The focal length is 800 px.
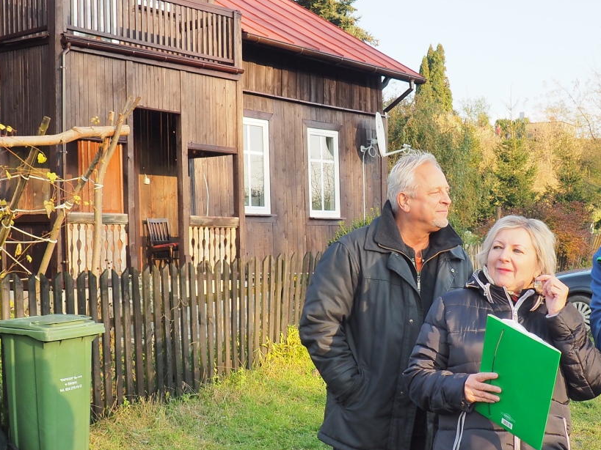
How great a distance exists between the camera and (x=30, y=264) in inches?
433

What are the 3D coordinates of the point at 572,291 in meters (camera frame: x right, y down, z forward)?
(3.87, 0.94, 11.15)

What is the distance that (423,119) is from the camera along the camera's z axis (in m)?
27.3

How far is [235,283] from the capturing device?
28.0 ft

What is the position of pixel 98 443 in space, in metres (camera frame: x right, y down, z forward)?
(-1.52, 1.66, 6.13)

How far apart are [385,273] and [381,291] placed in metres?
0.08

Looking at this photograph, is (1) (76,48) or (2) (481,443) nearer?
(2) (481,443)

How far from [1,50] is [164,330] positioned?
19.5 feet

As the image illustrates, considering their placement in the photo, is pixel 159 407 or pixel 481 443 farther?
pixel 159 407

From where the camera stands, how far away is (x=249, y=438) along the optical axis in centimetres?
647

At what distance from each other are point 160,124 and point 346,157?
167 inches

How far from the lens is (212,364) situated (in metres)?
8.05

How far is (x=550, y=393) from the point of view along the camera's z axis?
2.28 meters

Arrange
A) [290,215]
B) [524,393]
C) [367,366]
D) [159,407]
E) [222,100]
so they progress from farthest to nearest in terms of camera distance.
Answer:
1. [290,215]
2. [222,100]
3. [159,407]
4. [367,366]
5. [524,393]

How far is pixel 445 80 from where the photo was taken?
3739 cm

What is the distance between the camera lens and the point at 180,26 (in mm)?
12397

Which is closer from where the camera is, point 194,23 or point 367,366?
point 367,366

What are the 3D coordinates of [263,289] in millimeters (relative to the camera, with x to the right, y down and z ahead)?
(-410, 727, 8977)

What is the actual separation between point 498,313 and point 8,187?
376 inches

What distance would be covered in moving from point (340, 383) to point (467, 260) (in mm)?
767

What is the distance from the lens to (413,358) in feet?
9.17

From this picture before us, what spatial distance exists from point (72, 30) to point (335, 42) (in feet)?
22.9

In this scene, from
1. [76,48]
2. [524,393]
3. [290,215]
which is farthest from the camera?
[290,215]
